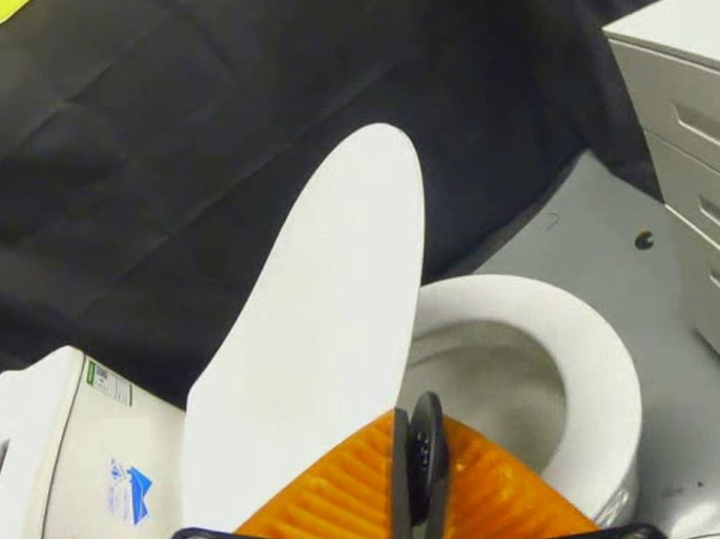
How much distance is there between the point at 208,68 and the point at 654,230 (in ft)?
3.185

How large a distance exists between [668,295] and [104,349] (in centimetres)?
123.7

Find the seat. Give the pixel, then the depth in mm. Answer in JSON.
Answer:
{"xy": [602, 386], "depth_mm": 290}

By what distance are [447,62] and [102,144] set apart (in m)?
0.758

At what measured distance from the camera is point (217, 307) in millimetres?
1116

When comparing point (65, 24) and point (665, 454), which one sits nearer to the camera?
point (665, 454)

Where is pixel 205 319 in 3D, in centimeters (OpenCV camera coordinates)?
(-36.7, 14.0, 112.6)

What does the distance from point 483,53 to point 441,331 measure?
33.24 inches

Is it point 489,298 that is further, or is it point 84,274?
point 84,274

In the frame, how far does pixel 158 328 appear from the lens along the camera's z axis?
3.636ft

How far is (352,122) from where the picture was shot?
0.973 m

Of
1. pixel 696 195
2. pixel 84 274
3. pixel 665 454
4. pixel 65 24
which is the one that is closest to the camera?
pixel 696 195

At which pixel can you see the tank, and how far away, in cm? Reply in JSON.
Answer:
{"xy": [68, 476], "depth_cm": 33.9}

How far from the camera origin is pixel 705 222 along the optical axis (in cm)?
41.5

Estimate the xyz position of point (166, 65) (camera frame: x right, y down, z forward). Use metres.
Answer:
(-0.395, -0.438, 0.835)

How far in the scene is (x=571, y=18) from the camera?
3.054 ft

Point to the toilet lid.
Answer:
(323, 326)

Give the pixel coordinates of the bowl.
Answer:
(489, 379)

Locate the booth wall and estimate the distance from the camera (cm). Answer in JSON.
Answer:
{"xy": [353, 26], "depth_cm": 87.5}

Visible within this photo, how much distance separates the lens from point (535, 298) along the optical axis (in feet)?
1.240

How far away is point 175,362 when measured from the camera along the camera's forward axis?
116.6cm

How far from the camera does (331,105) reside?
0.945 meters
